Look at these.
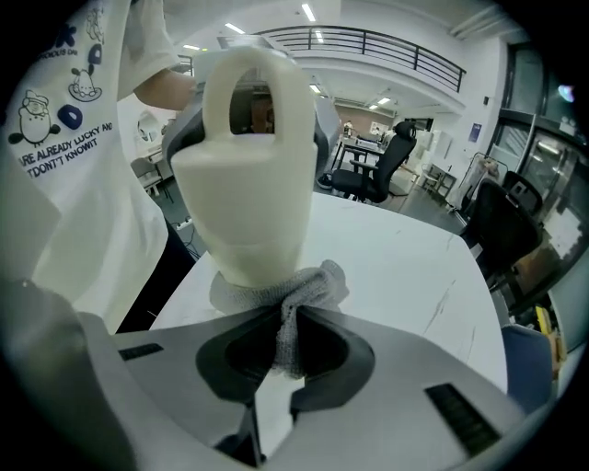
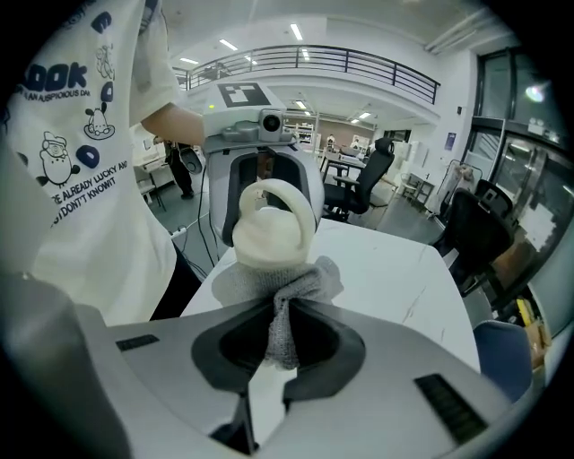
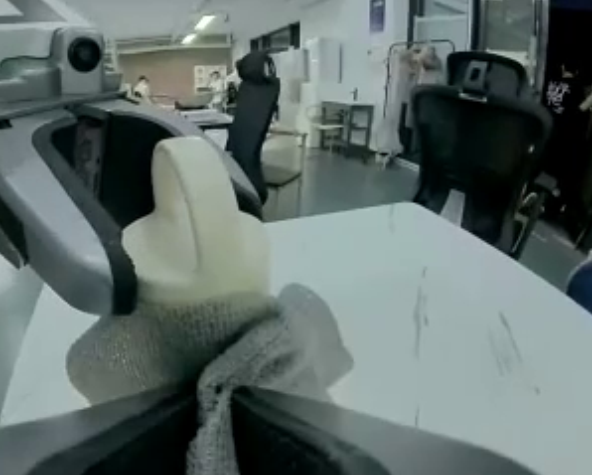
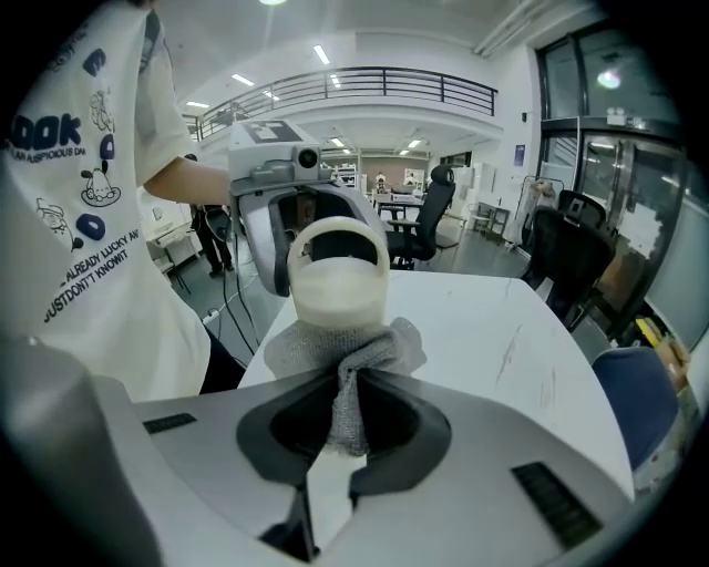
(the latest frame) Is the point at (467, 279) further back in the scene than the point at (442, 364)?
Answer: Yes
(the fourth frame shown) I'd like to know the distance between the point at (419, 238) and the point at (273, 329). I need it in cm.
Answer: Around 139.6 cm
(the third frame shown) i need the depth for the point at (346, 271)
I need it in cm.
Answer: Around 42.1 cm
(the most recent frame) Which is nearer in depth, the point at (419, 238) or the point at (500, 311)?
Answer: The point at (500, 311)
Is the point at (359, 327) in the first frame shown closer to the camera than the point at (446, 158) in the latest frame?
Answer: Yes
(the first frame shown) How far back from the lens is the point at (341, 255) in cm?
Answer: Around 24.7 cm
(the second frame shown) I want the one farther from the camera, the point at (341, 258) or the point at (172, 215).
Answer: The point at (172, 215)
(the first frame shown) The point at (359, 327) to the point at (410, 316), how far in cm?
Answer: Around 9.5 cm
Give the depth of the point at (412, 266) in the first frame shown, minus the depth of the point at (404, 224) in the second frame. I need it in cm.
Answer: -178.0 cm
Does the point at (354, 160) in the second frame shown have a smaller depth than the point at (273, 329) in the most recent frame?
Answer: No
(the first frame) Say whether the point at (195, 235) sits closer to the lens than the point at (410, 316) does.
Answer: No
